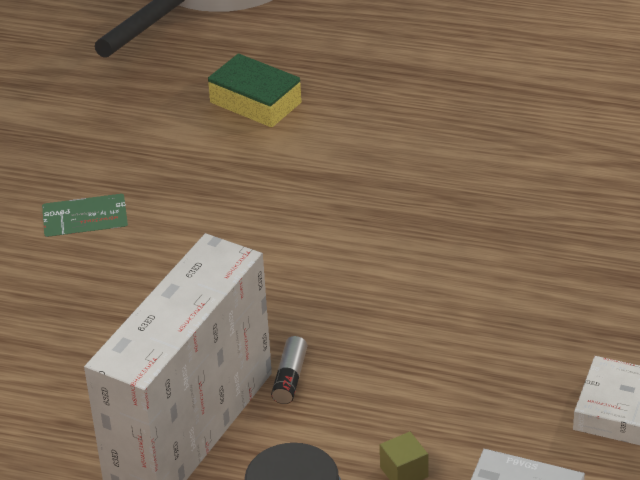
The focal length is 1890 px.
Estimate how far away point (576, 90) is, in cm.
209.2
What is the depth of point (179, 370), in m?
1.60
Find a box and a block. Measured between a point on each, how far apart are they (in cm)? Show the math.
Box: pixel (181, 365), depth ≈ 159.6 cm
Block: pixel (404, 458), depth ≈ 164.2 cm
Gap in the image plane ≈ 20.8 cm
Depth gap = 164.2 − 159.6 = 4.6 cm
Total distance = √(gap in the image plane² + depth gap²) = √(20.8² + 4.6²) = 21.3 cm
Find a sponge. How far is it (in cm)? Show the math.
Location: (254, 90)
Edges: (213, 73), (296, 106)
Size in the image = √((296 − 213)² + (106 − 73)²) = 89 px
True size ≈ 9.9 cm
Distance = focal length × true size ÷ size in the image = 1890 × 9.9 ÷ 89 = 210.2 cm
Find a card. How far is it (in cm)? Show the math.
Location: (84, 215)
Edges: (43, 220), (125, 209)
Size in the image = √((125 − 43)² + (220 − 209)²) = 83 px
True size ≈ 8.6 cm
Distance = focal length × true size ÷ size in the image = 1890 × 8.6 ÷ 83 = 195.8 cm
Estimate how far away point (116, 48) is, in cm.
208.0
